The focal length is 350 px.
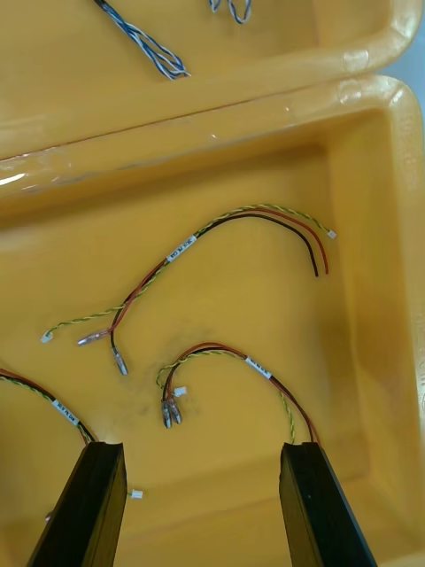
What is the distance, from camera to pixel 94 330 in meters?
0.24

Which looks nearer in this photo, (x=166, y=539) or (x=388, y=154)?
(x=388, y=154)

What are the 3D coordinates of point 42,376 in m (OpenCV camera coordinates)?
(-0.115, 0.065, 0.244)

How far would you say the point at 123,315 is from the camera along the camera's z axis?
9.21 inches

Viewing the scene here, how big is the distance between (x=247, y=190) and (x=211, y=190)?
0.079ft

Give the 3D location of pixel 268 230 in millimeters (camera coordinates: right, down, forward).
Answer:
(43, -35, 236)

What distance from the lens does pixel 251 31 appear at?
20.7cm

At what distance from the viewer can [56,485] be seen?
26.7 centimetres

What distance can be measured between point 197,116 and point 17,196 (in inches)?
3.55

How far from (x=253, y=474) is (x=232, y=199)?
0.22 m

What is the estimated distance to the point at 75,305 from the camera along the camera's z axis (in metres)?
0.23

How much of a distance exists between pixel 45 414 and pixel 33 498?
7.6cm

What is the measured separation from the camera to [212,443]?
270 mm

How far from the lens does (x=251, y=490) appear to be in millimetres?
283

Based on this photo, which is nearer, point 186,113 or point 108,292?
point 186,113

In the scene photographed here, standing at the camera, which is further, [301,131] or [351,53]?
[301,131]

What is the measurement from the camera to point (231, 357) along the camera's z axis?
255 mm

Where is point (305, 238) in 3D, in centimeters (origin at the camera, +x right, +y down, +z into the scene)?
(6.9, -3.0, 23.9)

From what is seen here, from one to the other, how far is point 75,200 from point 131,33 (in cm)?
10.2

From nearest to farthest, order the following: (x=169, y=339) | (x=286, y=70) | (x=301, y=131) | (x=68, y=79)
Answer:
(x=286, y=70) < (x=301, y=131) < (x=68, y=79) < (x=169, y=339)

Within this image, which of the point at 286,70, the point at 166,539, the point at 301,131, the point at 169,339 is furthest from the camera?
the point at 166,539

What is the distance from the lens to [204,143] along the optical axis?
159mm

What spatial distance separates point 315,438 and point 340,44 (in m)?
0.26
